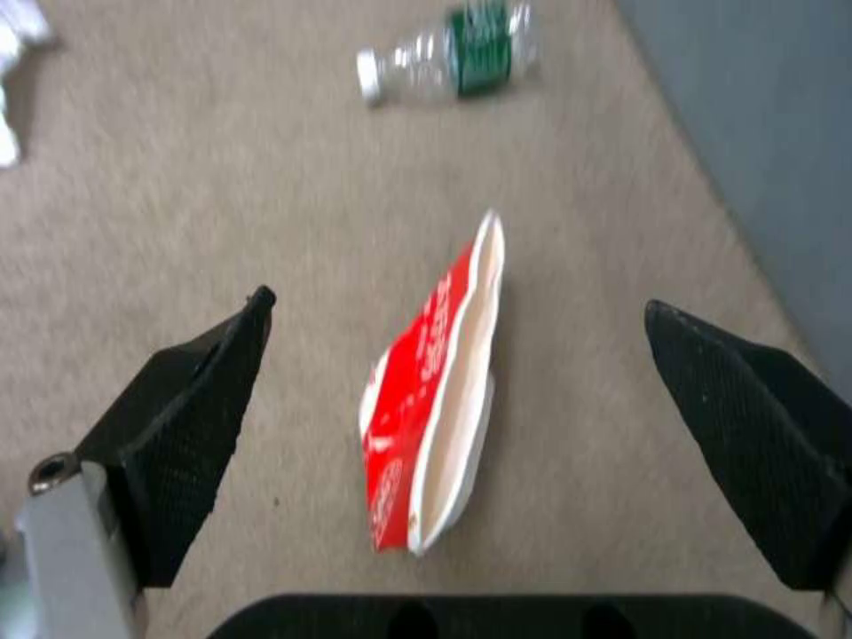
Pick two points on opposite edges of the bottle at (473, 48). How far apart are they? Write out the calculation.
Actual span ≈ 17.9 cm
Edges: (358, 77), (538, 32)
Apparent span = √((538 - 358)² + (77 - 32)²) = 186 px
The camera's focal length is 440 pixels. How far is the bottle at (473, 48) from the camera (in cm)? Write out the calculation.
Distance from the camera = focal length · actual span / apparent span = 440 · 17.9 / 186 = 42.3 cm
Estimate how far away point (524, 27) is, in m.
0.419
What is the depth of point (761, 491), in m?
0.082
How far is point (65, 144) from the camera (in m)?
0.382
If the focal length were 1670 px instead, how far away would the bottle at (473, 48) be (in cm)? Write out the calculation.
Distance from the camera = focal length · actual span / apparent span = 1670 · 17.9 / 186 = 160.7 cm
